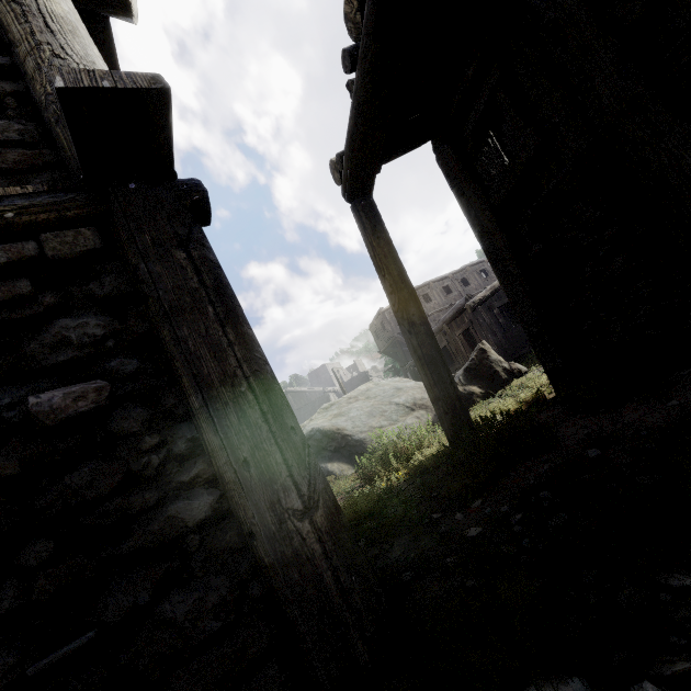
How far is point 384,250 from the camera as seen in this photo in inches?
218

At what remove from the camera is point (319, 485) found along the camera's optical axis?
1.91 metres

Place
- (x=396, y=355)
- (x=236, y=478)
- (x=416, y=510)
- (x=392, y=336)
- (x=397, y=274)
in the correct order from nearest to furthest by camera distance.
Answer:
1. (x=236, y=478)
2. (x=416, y=510)
3. (x=397, y=274)
4. (x=392, y=336)
5. (x=396, y=355)

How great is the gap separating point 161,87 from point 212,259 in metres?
0.88

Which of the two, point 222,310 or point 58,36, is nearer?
point 222,310

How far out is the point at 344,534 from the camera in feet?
6.12

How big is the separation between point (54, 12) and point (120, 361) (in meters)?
2.69

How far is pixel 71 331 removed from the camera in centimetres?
179

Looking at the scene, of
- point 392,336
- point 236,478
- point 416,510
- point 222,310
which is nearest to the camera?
point 236,478

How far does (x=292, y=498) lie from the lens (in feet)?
5.72

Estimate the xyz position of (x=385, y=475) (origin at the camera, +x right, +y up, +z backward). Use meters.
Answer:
(0.67, -2.13, -5.75)

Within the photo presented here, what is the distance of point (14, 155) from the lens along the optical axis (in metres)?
2.13

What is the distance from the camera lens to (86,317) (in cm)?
185

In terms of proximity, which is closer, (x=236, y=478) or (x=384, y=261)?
(x=236, y=478)

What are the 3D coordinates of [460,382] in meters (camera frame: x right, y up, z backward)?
(3.13, -1.00, -9.54)

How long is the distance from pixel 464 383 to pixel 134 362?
8907 millimetres

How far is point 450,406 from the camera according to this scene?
16.6 ft

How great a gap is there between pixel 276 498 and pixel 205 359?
0.80 meters

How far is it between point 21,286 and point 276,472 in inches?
62.9

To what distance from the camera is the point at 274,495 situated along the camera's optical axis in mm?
1722

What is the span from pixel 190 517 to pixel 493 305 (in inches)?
558

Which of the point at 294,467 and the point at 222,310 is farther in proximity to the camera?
the point at 222,310

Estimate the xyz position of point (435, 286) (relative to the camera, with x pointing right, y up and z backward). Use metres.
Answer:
(8.45, 5.43, -32.62)
